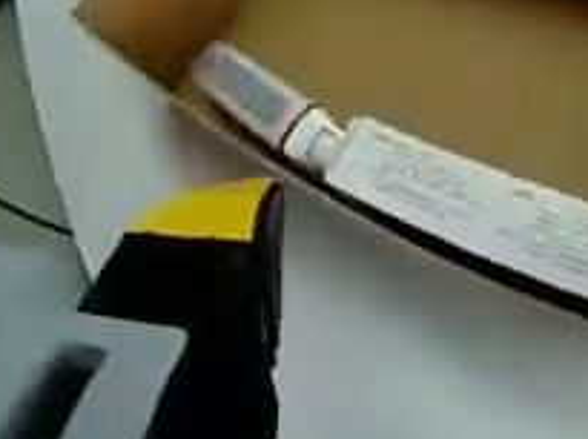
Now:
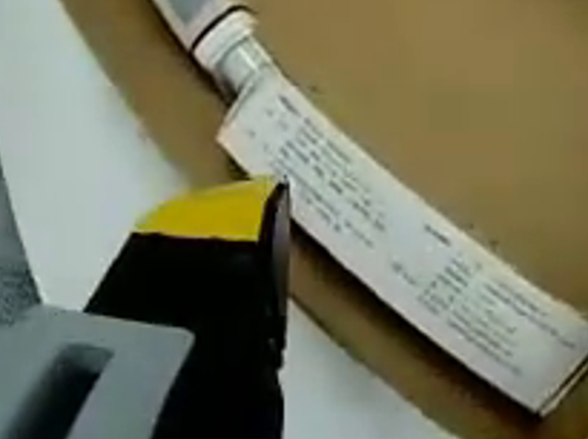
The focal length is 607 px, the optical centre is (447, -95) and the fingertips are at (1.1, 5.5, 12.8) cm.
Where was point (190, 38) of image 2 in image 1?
[277, 138]
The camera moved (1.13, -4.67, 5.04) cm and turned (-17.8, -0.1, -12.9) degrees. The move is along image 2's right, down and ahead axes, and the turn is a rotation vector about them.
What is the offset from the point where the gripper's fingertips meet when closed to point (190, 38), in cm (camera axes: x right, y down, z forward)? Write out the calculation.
Same point in image 1: (277, 138)
Lens distortion: significant, but it mostly cancels in the depth
With the camera's turn undone = (277, 138) rotated by (17.8, 0.1, 12.9) degrees = (263, -100)
Parallax in y = -100 - 38 = -138 px
Pixels from centre = -100 - (-95) = -5 px
Depth = (focal length * move down - pixels from centre * move ahead) / parallax = (607 * (-4.67) - (-5) * 5.04) / (-138) = (-2834.69 - (-25.2)) / (-138) = -2809.49 / (-138) = 20.4 cm
Right of the camera ~ -9.3 cm
Down from the camera ~ 4.8 cm
From the fingertips = (right, down, depth) - fingertips = (-9.3, 4.8, 20.4) - (1.1, 5.5, 12.8) = (-10.4, -0.7, 7.6) cm
Between the fingers? no
